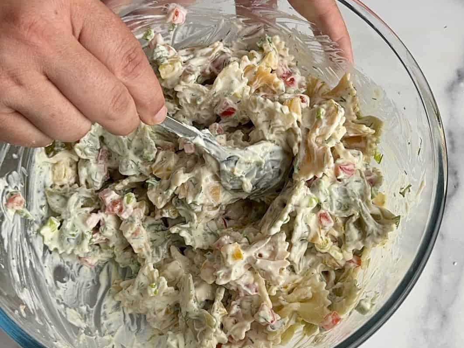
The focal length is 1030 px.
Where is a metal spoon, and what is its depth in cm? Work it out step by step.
Location: (238, 160)
Endpoints: (159, 124), (283, 180)
Size in pixels = √((283 − 159)² + (180 − 124)²) = 136 px
Real size ≈ 8.0 cm
Distance = focal length × real size / size in pixels = 1030 × 8.0 / 136 = 60.6 cm
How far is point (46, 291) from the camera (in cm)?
62.1
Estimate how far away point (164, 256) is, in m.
0.627
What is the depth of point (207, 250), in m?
0.621
